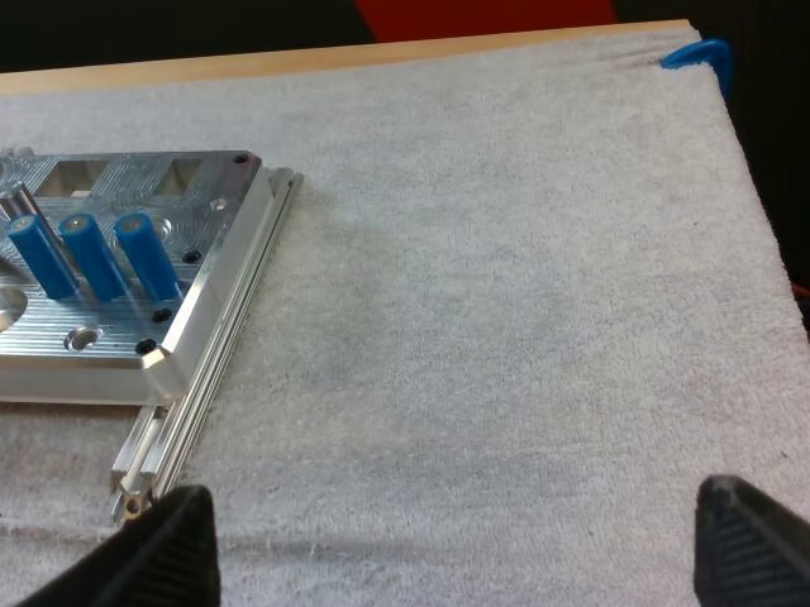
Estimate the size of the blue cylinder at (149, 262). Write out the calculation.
True size ≈ 4.9 cm
Edges: (126, 214), (167, 297)
Apparent size = sqrt((167 - 126)^2 + (297 - 214)^2) = 93 px
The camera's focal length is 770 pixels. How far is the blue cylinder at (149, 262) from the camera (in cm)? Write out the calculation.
Depth = focal length * true size / apparent size = 770 * 4.9 / 93 = 40.6 cm
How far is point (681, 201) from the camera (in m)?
0.506
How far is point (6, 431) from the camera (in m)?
0.441
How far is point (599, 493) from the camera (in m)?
0.366
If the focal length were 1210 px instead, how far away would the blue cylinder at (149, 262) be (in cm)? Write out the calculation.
Depth = focal length * true size / apparent size = 1210 * 4.9 / 93 = 63.8 cm
